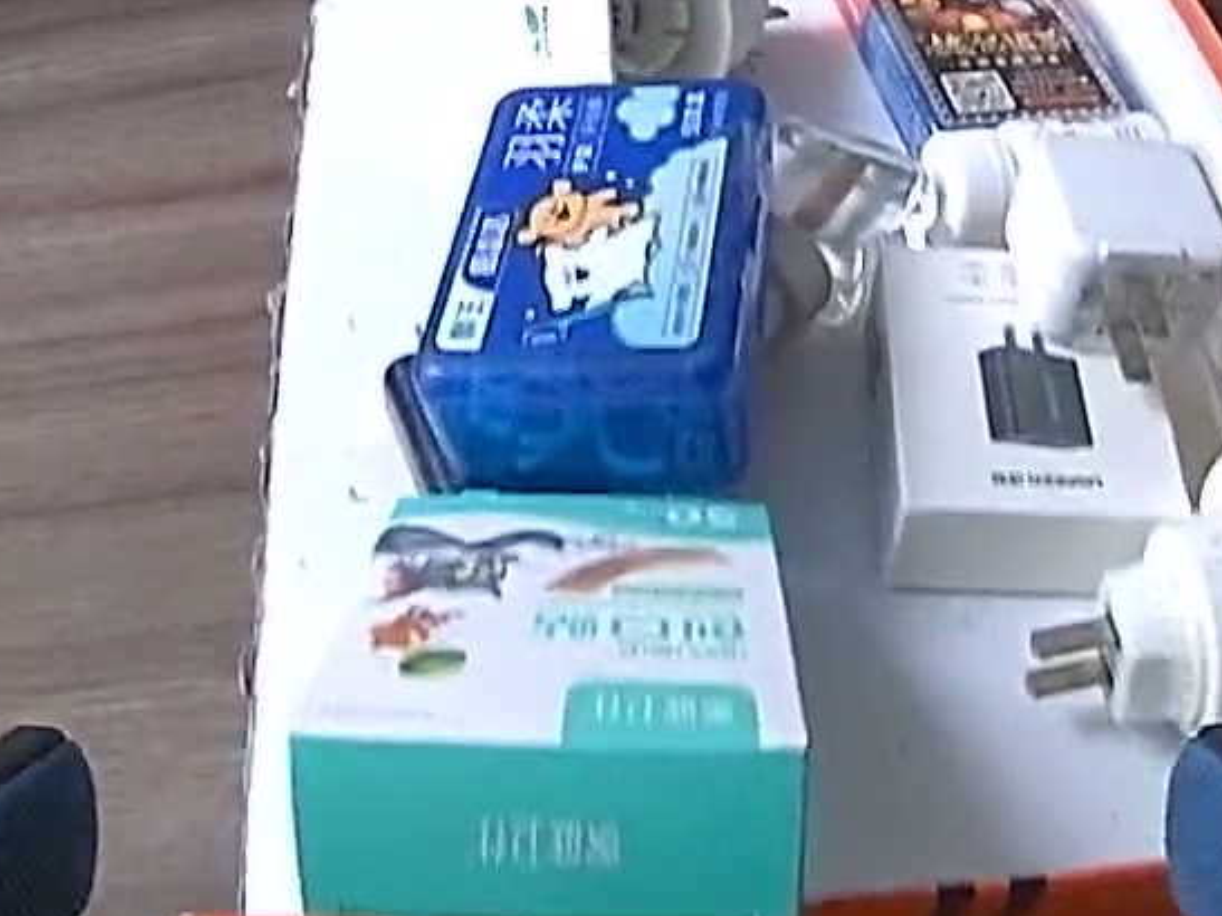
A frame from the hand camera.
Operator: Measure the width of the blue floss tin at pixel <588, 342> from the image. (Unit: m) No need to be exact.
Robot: 0.06 m
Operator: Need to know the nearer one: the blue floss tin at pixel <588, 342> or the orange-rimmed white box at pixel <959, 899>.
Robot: the orange-rimmed white box
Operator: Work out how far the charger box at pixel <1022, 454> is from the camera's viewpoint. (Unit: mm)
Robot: 317 mm
